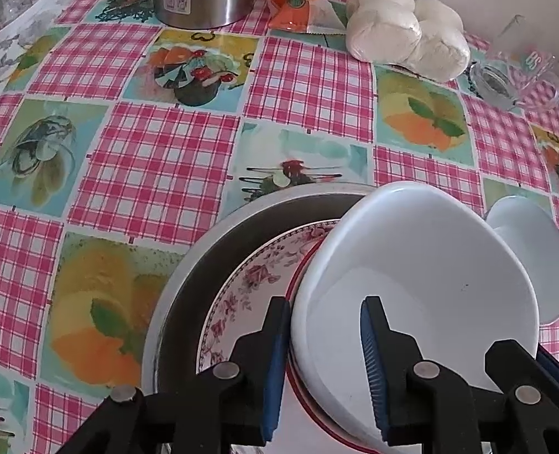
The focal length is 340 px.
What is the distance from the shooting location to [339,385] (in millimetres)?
143

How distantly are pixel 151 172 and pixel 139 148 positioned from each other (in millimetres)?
27

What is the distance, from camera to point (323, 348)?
0.15 metres

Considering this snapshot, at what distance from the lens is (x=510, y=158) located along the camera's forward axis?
31.7 centimetres

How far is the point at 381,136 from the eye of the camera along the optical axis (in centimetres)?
30.0

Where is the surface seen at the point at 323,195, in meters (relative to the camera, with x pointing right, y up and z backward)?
(0.026, 0.018, -0.196)

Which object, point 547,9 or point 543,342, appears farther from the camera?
point 547,9

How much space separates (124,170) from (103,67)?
0.13 m

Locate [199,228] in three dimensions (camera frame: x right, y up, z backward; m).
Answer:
(-0.059, -0.001, -0.243)

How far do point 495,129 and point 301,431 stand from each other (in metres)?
0.38

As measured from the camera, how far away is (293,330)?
10.0 cm

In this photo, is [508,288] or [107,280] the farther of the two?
[107,280]

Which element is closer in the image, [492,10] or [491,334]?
[491,334]

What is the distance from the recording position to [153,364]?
147 mm

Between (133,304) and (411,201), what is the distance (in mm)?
188

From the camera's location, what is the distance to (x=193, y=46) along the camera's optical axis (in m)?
0.31

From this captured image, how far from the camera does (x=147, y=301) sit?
0.22m

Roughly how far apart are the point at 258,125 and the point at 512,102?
13.08 inches

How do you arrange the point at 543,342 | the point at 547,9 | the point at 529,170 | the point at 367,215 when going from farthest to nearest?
the point at 547,9 → the point at 529,170 → the point at 543,342 → the point at 367,215

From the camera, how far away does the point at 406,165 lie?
0.29 meters

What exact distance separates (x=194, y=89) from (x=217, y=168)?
91 millimetres

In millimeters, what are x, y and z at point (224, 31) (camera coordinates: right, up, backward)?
(-67, 216, -330)

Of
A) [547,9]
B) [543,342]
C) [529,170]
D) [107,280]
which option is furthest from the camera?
[547,9]
